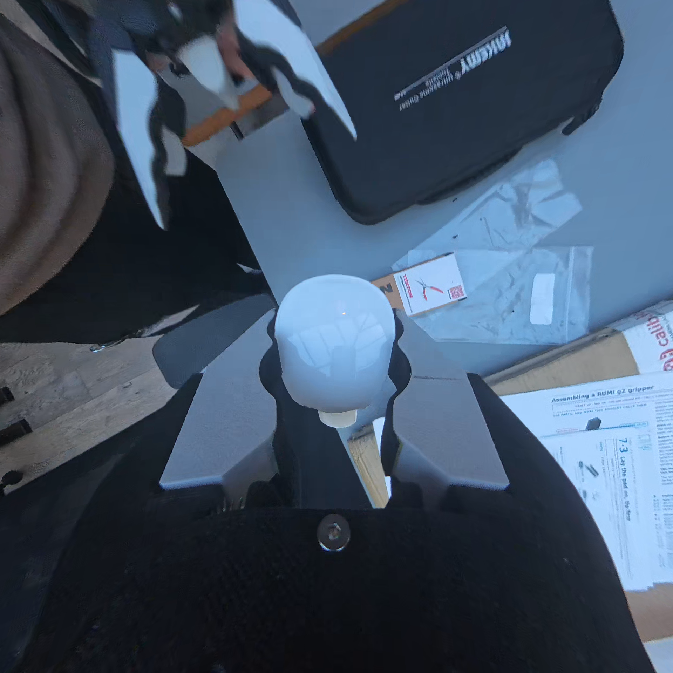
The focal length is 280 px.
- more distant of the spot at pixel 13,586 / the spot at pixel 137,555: the spot at pixel 13,586
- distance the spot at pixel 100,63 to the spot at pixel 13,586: 570 mm
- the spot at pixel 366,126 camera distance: 315 mm
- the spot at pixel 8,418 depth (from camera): 1462 mm
